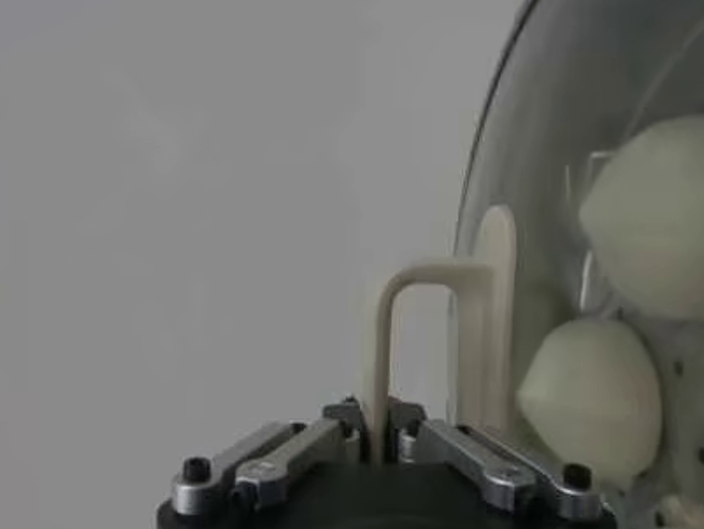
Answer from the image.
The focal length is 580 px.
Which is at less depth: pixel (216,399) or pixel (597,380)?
pixel (597,380)
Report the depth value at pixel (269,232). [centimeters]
46.1
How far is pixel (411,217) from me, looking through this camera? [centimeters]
46.5
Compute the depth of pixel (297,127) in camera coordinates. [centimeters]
46.2
